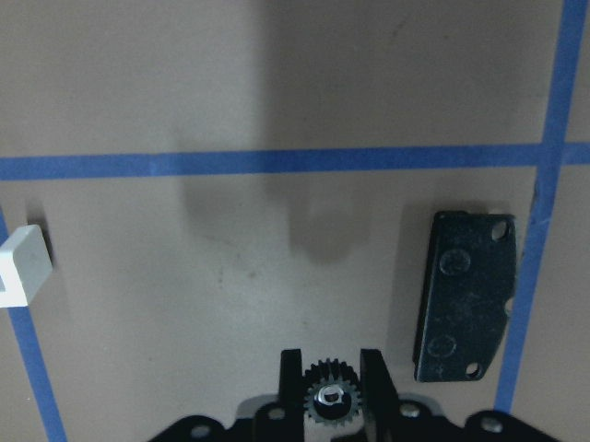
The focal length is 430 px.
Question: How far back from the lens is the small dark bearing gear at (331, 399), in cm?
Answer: Along the camera's viewing axis, the small dark bearing gear at (331, 399) is 15.1 cm out.

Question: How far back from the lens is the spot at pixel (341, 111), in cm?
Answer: Along the camera's viewing axis, the spot at pixel (341, 111) is 17.2 cm out.

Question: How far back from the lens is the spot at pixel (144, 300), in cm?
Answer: Along the camera's viewing axis, the spot at pixel (144, 300) is 19.8 cm out.

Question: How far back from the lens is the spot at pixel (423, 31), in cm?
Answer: Along the camera's viewing axis, the spot at pixel (423, 31) is 16.4 cm out.

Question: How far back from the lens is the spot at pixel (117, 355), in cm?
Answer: Along the camera's viewing axis, the spot at pixel (117, 355) is 20.8 cm out.

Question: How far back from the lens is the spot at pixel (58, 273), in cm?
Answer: Along the camera's viewing axis, the spot at pixel (58, 273) is 19.1 cm out.

